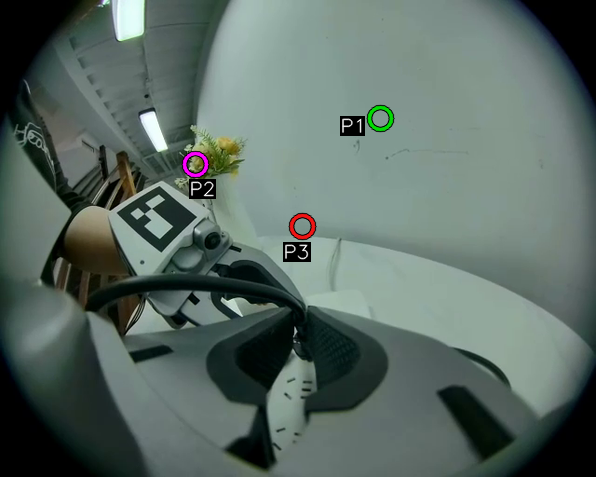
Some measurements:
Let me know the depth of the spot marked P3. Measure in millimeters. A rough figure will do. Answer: 506 mm
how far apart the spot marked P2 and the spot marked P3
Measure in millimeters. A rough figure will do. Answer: 377 mm
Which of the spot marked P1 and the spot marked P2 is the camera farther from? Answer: the spot marked P2
